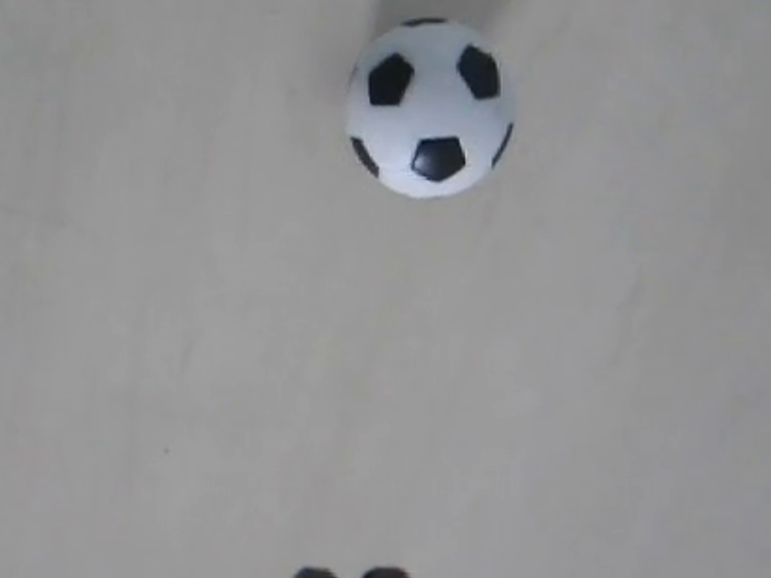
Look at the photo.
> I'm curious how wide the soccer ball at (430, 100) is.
It's about 33 millimetres across.
